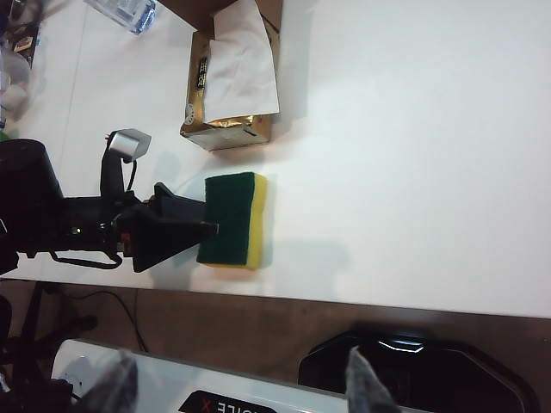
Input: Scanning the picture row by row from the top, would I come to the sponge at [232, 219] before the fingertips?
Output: yes
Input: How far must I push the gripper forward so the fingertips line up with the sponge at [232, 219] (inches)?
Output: 11.5 in
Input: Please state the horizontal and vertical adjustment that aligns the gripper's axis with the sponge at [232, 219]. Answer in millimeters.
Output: 49 mm to the left, then 156 mm down
